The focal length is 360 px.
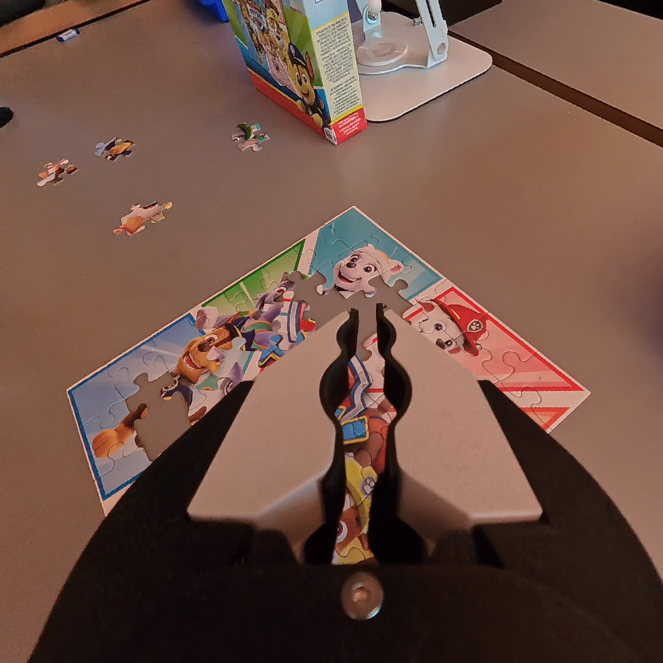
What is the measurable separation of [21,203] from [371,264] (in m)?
0.403

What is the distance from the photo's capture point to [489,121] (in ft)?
1.123

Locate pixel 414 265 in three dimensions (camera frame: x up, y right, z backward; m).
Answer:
(0.049, 0.066, -0.271)

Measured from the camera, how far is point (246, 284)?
0.299m

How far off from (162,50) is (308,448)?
0.726 metres

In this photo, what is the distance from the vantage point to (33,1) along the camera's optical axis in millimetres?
681

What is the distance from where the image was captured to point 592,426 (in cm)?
18.3

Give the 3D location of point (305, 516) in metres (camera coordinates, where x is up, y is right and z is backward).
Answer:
(-0.036, -0.004, -0.069)

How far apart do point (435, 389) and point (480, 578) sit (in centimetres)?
4.6

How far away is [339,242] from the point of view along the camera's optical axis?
0.987 feet

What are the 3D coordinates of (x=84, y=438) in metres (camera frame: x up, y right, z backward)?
(-0.072, -0.161, -0.255)

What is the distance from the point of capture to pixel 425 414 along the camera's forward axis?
0.267 ft

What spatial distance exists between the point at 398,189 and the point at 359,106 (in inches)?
4.18

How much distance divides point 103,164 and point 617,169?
1.701ft

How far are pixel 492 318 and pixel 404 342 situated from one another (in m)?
0.151

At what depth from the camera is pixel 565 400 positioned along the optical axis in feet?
0.635

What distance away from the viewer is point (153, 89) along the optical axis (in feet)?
1.721

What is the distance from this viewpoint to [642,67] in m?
0.335
